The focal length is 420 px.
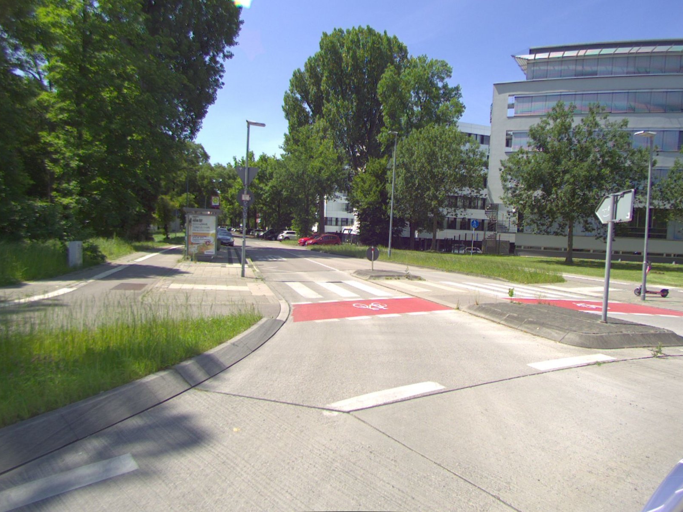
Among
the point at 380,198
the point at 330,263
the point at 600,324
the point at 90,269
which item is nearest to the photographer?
the point at 600,324

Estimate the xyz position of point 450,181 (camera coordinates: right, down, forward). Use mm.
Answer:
(10087, -6609, 38871)

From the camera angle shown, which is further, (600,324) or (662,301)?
(662,301)

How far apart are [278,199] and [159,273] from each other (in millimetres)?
54787

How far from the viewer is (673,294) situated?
1438cm

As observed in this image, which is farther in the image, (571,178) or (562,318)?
(571,178)

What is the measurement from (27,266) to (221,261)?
8.67m

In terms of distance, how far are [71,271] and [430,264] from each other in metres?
17.8

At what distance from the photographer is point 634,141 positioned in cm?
2947

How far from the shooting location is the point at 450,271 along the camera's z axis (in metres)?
22.0

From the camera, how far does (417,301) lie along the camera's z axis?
1032 centimetres

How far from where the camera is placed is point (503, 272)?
63.0 feet

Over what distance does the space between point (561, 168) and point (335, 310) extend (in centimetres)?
2646

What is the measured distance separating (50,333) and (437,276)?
14.8m

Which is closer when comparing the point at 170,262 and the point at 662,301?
the point at 662,301

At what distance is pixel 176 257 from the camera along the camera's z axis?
2062 centimetres

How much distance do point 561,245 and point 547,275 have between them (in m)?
24.3

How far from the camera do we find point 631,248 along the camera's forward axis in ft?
123

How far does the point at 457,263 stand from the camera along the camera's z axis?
2274 cm

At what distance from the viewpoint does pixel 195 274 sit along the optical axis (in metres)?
14.2

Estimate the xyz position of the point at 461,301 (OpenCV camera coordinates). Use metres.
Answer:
(2.84, 1.05, 9.96)

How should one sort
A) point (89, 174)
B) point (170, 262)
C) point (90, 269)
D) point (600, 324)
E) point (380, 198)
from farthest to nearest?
point (380, 198)
point (89, 174)
point (170, 262)
point (90, 269)
point (600, 324)

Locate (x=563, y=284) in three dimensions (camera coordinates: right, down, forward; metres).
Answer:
(8.82, 1.08, 16.64)
